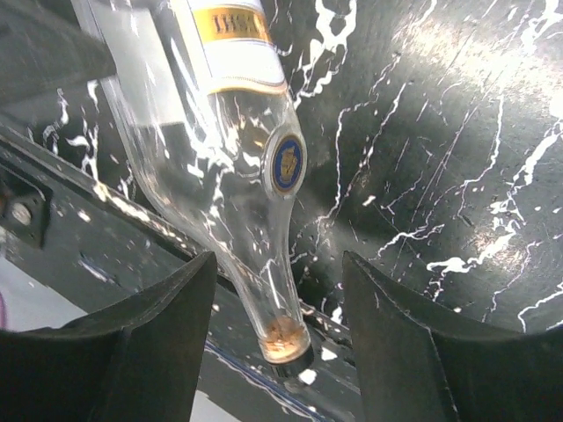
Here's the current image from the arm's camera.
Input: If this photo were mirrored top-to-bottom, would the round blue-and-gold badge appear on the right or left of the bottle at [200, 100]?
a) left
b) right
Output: b) right
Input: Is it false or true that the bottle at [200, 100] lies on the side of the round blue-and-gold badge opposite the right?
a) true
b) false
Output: a) true
